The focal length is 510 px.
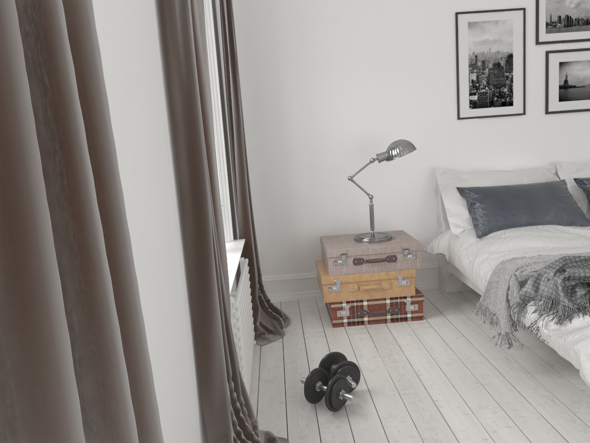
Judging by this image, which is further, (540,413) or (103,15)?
(540,413)

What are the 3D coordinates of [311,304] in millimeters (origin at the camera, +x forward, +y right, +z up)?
(4078, 131, -660)

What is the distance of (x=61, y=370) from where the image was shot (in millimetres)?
343

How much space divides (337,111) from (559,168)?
1.81 metres

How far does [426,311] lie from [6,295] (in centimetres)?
364

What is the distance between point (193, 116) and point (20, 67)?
1.33 meters

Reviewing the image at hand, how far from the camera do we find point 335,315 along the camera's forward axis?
11.6 ft

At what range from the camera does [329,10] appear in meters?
3.89

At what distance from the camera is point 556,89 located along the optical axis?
4049 millimetres

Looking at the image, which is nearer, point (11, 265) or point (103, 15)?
point (11, 265)

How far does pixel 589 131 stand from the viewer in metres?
4.12

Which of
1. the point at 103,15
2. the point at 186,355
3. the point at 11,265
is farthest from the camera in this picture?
the point at 186,355

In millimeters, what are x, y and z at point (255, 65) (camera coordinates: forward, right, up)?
(3927, -303, 1198)

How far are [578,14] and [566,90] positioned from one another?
1.88 ft

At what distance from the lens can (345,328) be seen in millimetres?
3514

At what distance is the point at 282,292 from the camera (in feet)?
13.8

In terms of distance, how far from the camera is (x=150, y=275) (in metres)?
1.24

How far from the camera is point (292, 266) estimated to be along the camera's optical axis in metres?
4.19

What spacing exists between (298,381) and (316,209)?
1.65m

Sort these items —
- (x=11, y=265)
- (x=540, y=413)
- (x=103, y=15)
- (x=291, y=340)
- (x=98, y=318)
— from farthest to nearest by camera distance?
(x=291, y=340)
(x=540, y=413)
(x=103, y=15)
(x=98, y=318)
(x=11, y=265)

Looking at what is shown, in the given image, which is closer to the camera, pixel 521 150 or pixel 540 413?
pixel 540 413

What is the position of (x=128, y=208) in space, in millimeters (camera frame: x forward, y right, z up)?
(1097, -358, 28)

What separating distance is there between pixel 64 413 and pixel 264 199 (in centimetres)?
376
